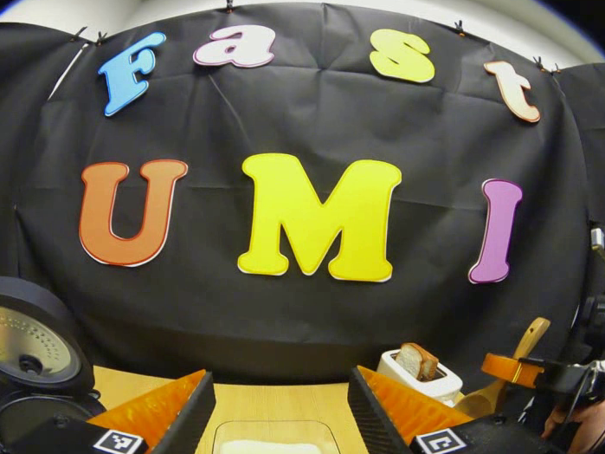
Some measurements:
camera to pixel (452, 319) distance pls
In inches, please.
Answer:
22 in
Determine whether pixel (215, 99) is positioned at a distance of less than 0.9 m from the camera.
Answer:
yes
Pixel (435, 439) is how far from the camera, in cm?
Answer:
5 cm
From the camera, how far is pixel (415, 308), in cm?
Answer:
56 cm
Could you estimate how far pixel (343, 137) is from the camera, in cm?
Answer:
56 cm
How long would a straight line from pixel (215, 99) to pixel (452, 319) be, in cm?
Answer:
83 cm
